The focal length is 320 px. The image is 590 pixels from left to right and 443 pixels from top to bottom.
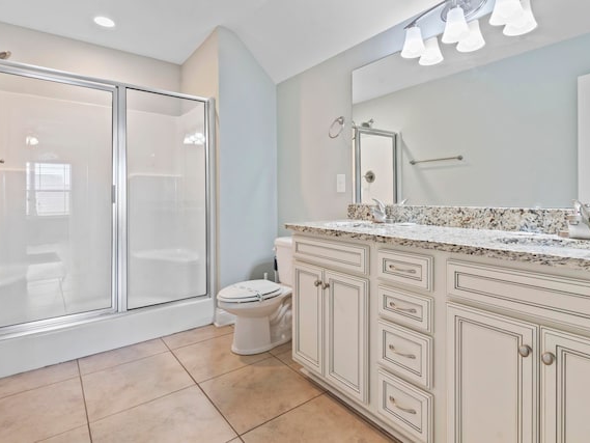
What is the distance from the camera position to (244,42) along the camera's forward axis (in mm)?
2716

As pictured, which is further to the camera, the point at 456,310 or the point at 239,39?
the point at 239,39

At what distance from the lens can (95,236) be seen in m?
2.41

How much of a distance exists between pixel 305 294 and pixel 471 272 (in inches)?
36.3

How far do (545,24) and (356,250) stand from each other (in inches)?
50.3

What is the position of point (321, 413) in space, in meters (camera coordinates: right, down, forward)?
(0.13, 0.93, 1.56)

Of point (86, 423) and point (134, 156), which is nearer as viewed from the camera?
point (86, 423)

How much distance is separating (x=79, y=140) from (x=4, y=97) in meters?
0.45

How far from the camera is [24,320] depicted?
6.97 feet

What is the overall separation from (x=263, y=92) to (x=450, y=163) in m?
1.79

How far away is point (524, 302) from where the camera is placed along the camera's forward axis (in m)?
0.91

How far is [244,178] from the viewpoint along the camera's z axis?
9.10ft

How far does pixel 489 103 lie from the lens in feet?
5.10

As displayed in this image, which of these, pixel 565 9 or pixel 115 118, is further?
pixel 115 118

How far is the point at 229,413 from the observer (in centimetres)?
158

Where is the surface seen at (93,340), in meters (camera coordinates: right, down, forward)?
(-1.36, 0.81, 2.24)

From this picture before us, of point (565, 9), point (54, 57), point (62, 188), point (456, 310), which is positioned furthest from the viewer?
point (54, 57)

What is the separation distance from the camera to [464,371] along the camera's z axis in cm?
105

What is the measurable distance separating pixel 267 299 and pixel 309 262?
1.87 ft

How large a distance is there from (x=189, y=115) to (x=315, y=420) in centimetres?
237

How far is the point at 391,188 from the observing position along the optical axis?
2021 mm

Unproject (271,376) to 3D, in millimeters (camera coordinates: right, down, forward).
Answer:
(-139, 907, 1906)

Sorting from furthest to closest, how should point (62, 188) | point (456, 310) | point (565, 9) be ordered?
point (62, 188)
point (565, 9)
point (456, 310)
